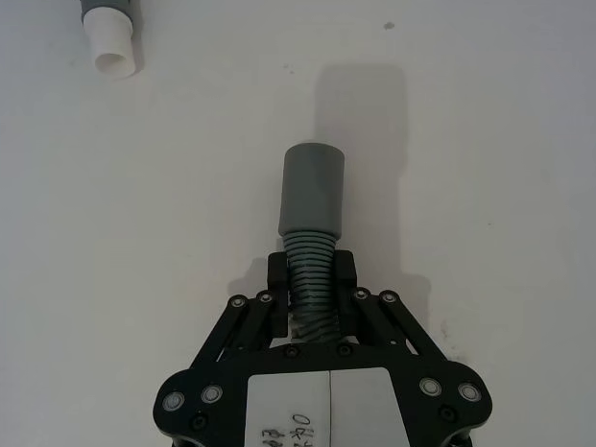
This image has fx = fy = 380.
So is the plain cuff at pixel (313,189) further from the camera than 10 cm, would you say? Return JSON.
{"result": true}

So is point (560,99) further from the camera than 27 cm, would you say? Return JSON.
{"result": false}

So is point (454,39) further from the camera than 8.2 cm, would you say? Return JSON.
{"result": true}

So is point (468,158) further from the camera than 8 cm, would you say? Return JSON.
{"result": true}

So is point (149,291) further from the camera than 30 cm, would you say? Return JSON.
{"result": false}

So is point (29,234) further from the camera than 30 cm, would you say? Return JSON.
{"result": false}

